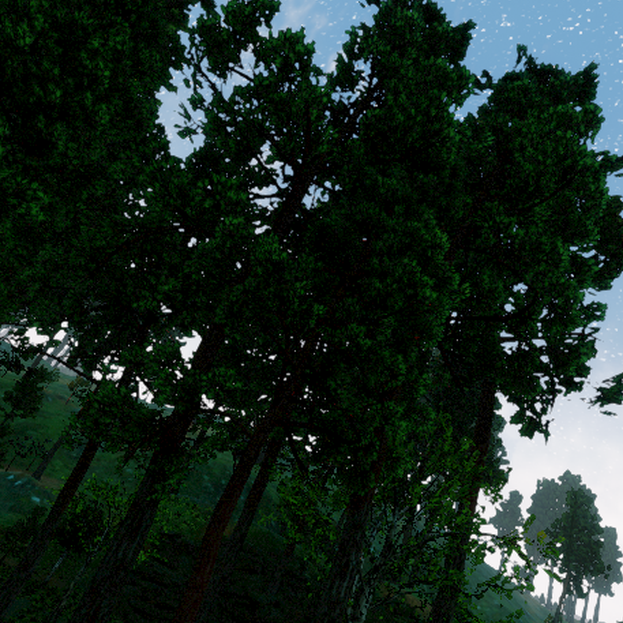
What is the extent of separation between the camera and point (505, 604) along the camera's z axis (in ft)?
238

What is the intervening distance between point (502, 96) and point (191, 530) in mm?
37954

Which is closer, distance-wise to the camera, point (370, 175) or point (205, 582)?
point (205, 582)

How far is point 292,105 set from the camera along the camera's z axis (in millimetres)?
16589

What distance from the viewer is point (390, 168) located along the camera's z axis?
18.9m

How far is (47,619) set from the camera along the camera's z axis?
2020 centimetres

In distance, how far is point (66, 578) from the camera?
27.9m

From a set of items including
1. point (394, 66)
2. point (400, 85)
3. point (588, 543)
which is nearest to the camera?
point (400, 85)

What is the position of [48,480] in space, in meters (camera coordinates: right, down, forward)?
(-26.52, 17.06, 43.33)

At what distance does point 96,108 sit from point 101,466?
50954 millimetres

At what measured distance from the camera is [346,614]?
18789 mm

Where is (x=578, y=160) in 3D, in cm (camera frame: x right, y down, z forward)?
(1188, -671, 1969)

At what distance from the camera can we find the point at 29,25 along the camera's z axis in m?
10.3

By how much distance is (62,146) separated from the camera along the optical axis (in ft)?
36.3

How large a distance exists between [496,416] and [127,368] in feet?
218

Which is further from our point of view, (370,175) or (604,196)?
(604,196)

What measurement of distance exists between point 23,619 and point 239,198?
68.0 feet

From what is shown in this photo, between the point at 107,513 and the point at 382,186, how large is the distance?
32.9 m

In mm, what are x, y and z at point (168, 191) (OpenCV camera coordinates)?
(-4621, -3856, 14222)

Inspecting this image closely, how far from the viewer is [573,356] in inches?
799

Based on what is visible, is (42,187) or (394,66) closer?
(42,187)

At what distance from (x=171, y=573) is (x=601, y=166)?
35.3 metres

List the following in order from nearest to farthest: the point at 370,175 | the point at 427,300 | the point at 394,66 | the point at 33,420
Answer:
the point at 427,300
the point at 370,175
the point at 394,66
the point at 33,420
